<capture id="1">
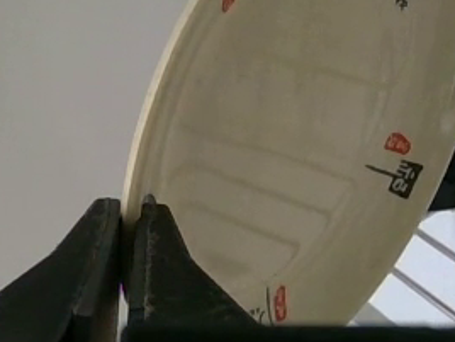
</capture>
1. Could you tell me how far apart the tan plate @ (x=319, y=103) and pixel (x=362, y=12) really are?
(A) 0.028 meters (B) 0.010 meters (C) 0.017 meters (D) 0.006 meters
A
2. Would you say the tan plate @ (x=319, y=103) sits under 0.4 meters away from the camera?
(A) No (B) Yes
B
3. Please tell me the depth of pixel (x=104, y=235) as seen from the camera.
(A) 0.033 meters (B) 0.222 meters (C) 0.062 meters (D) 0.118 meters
D
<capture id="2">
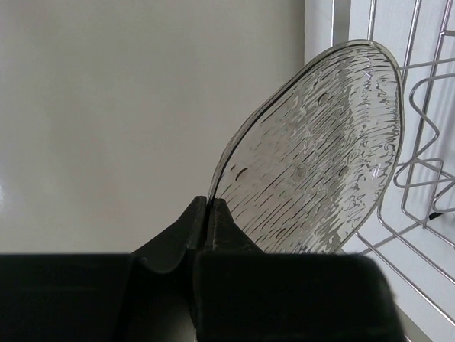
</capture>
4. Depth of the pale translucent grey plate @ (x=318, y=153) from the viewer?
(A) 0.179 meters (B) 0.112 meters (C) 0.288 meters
A
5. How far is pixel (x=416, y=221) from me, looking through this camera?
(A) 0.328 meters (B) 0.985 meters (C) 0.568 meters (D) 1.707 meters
A
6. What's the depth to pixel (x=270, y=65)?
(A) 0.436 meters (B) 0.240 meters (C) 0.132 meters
A
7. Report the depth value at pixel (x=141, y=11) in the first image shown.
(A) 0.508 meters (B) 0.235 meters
A
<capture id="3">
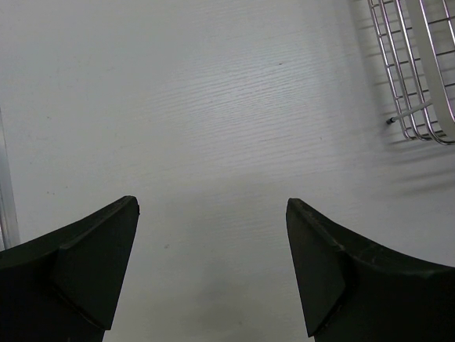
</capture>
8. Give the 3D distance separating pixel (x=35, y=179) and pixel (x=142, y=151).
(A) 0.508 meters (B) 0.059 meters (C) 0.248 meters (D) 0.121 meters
D
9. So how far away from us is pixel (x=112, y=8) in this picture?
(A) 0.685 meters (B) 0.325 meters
B
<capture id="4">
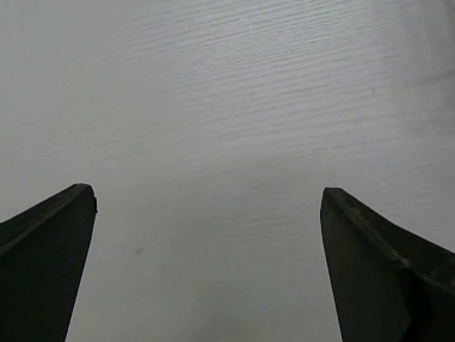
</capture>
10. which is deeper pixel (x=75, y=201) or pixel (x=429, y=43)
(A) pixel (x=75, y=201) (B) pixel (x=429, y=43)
B
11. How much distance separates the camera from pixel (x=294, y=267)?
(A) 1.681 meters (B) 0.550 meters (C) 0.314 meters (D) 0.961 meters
C
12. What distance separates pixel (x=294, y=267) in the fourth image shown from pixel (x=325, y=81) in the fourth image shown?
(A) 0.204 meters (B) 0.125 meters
B
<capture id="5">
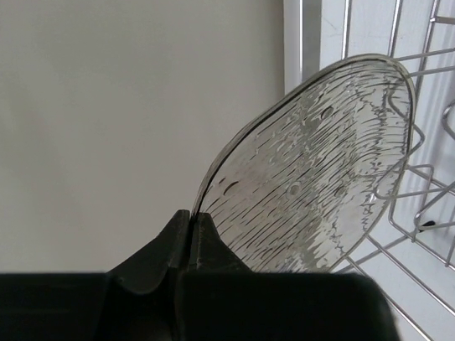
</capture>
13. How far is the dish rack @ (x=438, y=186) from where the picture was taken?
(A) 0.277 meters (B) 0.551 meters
A
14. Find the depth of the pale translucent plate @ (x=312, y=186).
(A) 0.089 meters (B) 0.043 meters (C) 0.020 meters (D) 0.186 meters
D
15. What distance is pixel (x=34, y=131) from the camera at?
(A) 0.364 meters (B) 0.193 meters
A
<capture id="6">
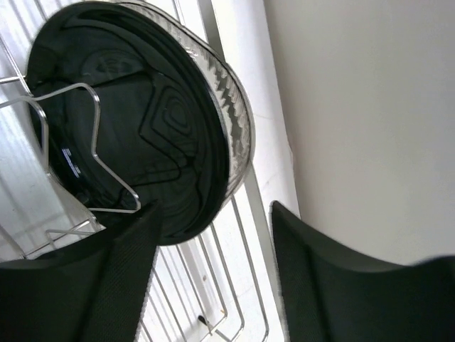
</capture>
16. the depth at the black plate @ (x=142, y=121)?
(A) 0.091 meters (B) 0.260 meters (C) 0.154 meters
C
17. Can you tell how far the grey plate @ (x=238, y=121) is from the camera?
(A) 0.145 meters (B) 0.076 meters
A
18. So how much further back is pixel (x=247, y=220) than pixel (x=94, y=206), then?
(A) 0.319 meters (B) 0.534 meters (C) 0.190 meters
C
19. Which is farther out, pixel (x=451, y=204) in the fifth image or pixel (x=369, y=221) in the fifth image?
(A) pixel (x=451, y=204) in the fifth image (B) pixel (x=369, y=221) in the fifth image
A
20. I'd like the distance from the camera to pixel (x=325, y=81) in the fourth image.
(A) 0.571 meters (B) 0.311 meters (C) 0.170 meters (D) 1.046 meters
B
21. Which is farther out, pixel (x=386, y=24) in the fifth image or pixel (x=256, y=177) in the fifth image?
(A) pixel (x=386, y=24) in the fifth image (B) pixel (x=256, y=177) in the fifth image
A
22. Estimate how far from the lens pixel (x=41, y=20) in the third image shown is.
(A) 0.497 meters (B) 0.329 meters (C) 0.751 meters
B
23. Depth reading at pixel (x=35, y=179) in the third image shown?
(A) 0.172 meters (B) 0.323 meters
B
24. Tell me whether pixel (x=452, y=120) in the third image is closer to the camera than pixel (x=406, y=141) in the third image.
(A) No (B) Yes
B
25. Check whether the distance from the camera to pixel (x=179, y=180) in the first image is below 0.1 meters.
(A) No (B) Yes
A
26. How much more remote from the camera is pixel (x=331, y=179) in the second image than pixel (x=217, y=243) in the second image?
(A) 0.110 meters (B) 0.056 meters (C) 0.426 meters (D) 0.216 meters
A
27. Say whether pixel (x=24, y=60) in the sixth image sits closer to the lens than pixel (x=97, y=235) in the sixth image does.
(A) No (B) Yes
A
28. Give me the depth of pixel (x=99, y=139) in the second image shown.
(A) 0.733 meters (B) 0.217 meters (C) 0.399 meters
C
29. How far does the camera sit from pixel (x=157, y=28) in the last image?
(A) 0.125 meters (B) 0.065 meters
A
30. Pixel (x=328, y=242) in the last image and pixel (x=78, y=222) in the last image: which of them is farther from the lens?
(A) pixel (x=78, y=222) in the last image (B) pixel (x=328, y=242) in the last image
A
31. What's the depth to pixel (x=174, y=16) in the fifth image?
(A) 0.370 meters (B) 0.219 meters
A
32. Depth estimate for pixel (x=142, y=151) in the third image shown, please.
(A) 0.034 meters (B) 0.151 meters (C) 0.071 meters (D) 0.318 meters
D
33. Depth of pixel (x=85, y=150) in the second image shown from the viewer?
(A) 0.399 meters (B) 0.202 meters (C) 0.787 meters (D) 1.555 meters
A
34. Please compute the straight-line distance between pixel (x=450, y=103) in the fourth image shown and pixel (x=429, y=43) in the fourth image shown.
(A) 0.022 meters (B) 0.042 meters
B
